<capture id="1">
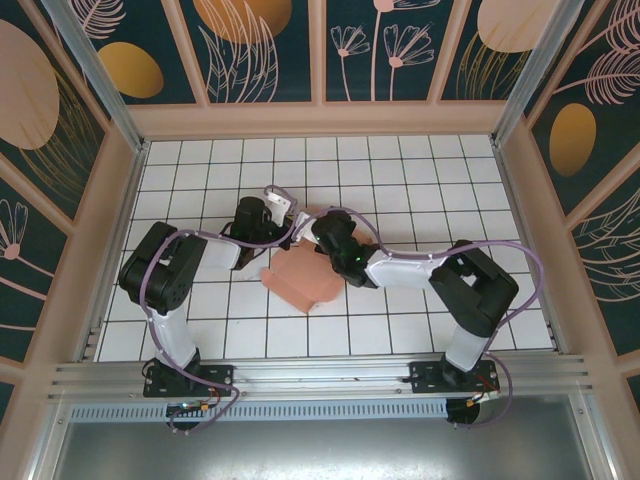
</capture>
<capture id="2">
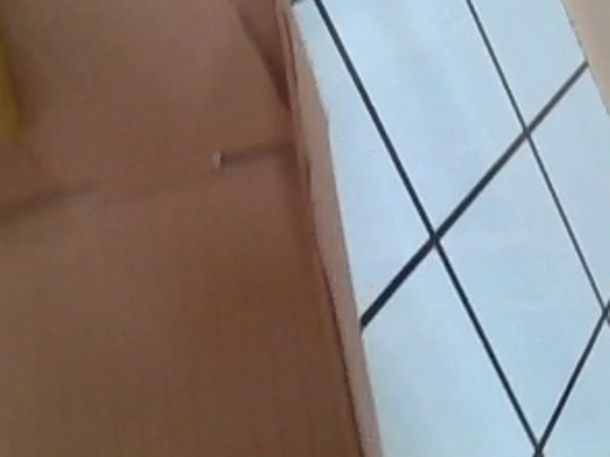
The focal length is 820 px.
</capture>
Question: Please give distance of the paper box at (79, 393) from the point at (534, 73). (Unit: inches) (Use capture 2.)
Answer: 12.4 inches

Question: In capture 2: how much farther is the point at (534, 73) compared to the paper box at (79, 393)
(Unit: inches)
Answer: 10.2 inches

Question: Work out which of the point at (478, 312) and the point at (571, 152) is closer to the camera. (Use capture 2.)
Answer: the point at (478, 312)

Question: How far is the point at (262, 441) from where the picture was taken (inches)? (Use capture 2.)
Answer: 4.7 inches

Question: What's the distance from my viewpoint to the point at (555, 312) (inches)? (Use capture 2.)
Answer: 14.1 inches

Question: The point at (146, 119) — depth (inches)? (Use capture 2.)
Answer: 4.8 inches

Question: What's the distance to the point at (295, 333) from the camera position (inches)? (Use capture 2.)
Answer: 4.9 inches

